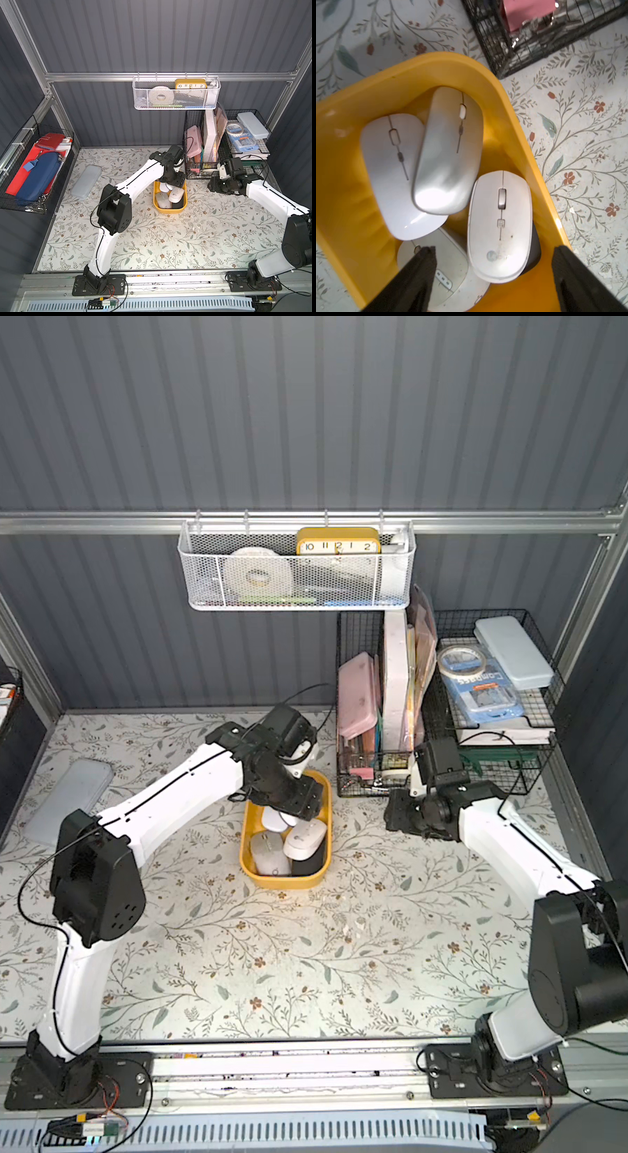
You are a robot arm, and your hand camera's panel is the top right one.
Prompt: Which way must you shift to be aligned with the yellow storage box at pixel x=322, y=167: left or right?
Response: Left

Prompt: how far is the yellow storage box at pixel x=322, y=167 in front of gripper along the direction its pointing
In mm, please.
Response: Approx. 59 mm

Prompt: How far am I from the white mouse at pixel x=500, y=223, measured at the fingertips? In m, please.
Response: Approx. 0.057 m

